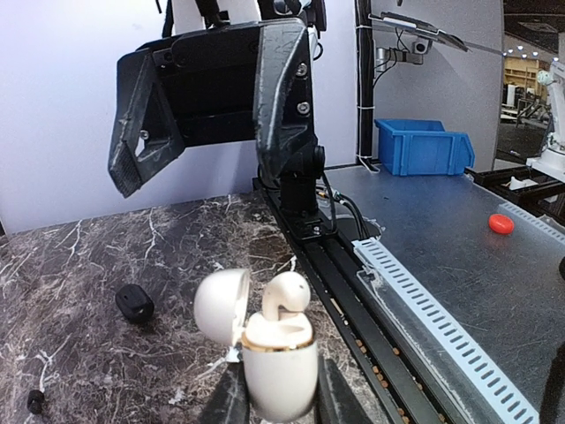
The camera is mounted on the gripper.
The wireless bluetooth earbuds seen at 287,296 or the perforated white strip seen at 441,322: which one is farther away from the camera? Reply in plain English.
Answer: the perforated white strip
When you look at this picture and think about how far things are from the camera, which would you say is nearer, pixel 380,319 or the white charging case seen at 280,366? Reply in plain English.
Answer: Looks like the white charging case seen at 280,366.
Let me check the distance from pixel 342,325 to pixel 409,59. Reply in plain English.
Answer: Just about 72.6 cm.
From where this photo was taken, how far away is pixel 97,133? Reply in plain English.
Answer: About 58.8 cm.
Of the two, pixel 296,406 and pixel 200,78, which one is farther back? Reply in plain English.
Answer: Pixel 200,78 is more distant.
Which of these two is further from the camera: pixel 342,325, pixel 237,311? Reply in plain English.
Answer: Farther: pixel 342,325
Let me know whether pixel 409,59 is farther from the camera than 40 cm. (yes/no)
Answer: Yes.
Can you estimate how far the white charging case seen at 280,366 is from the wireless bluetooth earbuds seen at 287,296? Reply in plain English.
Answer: roughly 1.9 cm
